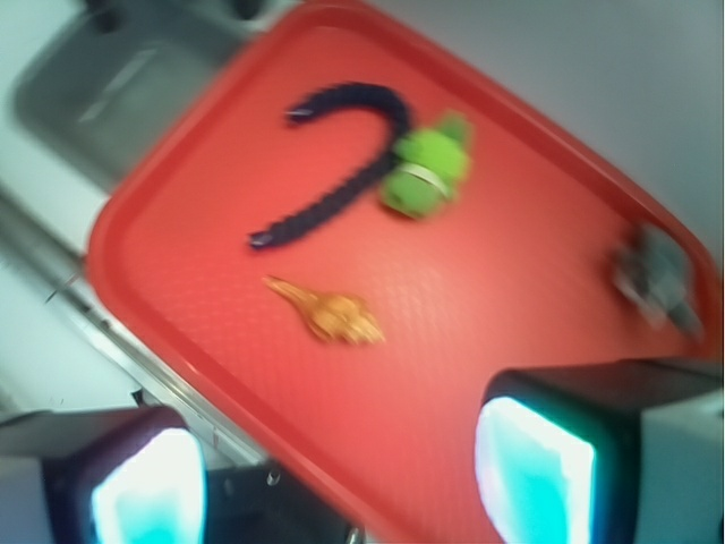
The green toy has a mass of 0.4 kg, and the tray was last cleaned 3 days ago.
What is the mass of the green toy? 0.4 kg
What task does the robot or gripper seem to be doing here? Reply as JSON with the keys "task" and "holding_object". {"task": "moving over a tray of small objects, possibly to pick one up", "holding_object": false}
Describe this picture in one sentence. A gripper with glowing fingertips is above a red tray holding a dark blue bumpy strip, a green toy, a golden shell-shaped object and a blurry grey item.
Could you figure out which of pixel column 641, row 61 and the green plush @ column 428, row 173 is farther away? pixel column 641, row 61
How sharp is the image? It is rather blurry, especially towards the right side.
